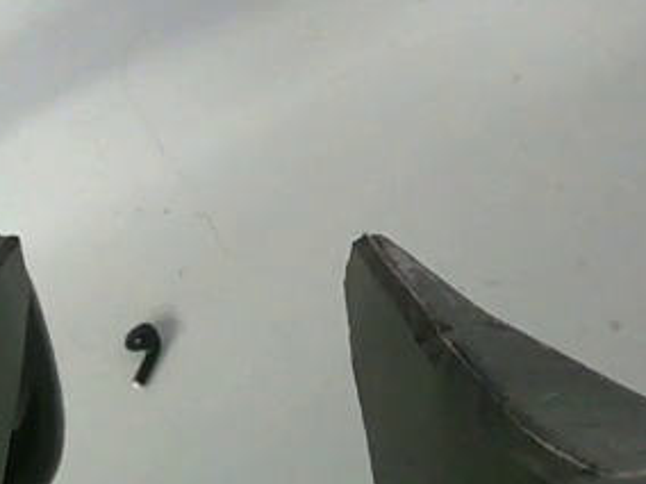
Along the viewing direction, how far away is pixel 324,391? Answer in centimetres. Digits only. 48.2
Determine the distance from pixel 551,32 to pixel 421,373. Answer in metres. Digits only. 0.481
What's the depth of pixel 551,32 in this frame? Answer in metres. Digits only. 0.554
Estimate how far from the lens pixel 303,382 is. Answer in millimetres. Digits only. 486
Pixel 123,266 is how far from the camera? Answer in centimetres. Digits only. 52.4
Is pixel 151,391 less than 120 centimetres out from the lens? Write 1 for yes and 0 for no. 1
